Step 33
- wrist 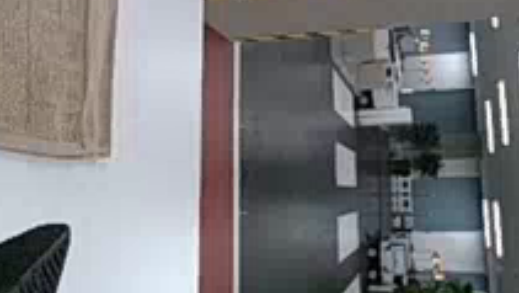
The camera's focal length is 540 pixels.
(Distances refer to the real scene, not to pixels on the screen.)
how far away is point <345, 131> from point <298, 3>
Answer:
5.26 metres
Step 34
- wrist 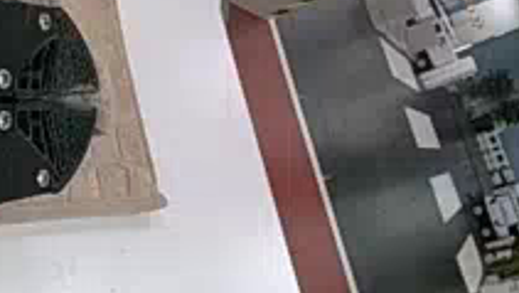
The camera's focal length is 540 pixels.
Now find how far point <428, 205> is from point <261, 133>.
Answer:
3.72 metres
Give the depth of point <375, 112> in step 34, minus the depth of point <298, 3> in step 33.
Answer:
2.65 metres
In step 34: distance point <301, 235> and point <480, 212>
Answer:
7.42 metres
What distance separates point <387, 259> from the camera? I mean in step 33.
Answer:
9.14 metres
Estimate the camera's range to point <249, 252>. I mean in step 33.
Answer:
3.43 metres
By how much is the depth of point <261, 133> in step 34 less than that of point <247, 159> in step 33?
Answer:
0.72 metres
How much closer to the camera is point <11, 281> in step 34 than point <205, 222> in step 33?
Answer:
2.43 metres
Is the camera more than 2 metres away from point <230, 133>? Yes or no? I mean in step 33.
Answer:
Yes
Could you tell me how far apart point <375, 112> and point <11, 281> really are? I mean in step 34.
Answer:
4.95 metres
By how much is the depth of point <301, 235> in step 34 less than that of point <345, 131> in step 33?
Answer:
4.86 metres
